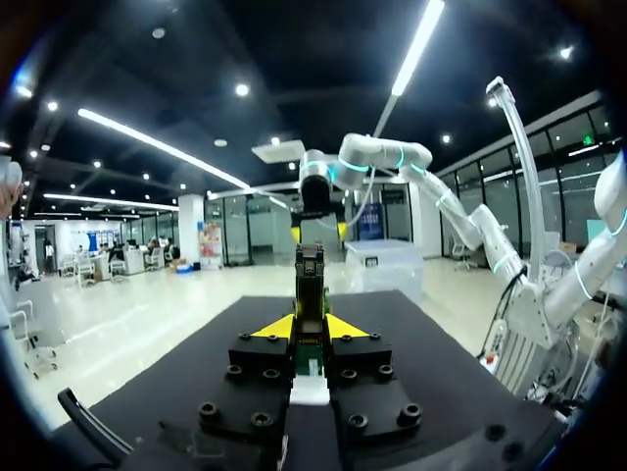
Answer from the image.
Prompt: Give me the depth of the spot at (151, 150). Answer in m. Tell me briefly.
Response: Somewhere near 2.73 m.

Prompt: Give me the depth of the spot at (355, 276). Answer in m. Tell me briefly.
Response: Somewhere near 2.78 m.

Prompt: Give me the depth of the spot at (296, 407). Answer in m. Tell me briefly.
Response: Somewhere near 0.24 m.

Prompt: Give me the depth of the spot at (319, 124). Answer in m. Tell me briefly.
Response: Somewhere near 2.94 m.

